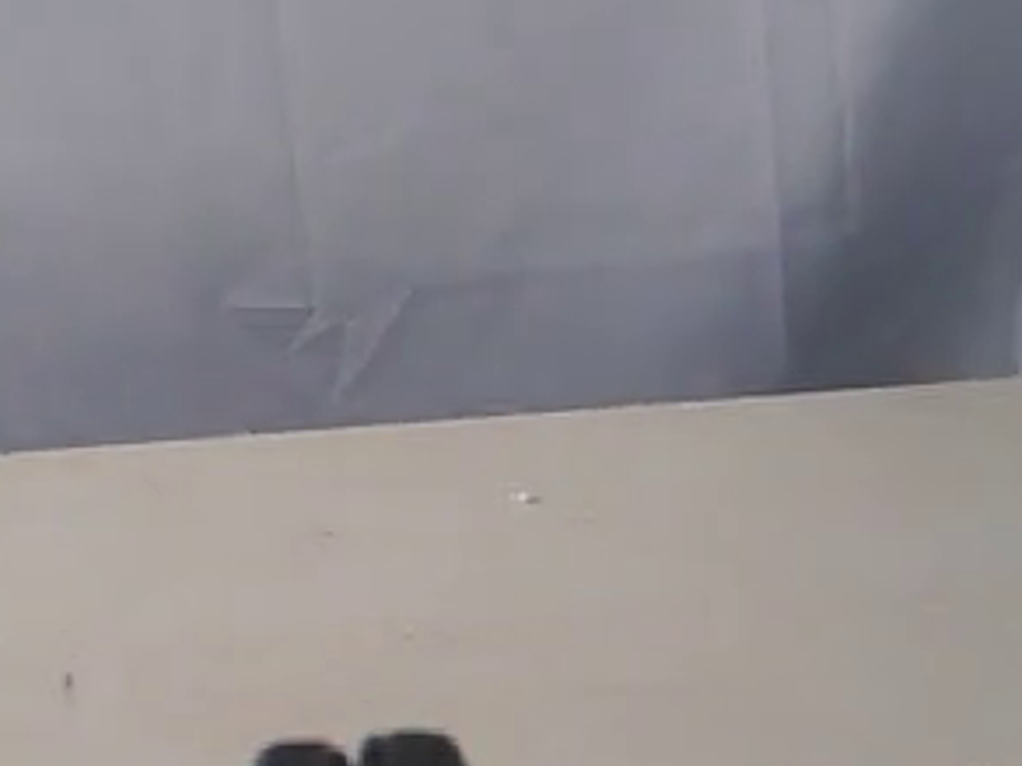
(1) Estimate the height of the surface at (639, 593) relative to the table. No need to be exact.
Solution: 0 centimeters
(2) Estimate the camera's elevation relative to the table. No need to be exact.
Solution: 29 centimeters
